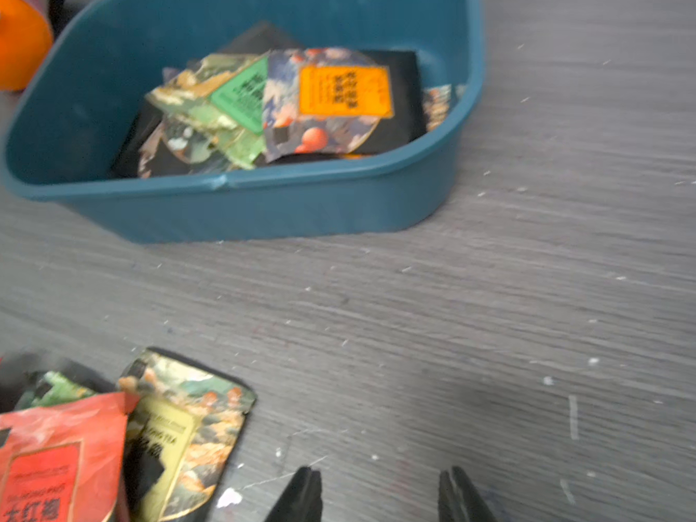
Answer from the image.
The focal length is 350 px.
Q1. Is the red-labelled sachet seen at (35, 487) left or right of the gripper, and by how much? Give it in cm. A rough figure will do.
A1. 15 centimeters to the left

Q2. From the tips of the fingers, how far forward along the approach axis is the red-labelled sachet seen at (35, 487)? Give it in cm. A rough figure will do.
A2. 3 centimeters

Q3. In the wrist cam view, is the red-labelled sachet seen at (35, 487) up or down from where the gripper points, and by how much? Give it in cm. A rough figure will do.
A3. 5 centimeters down

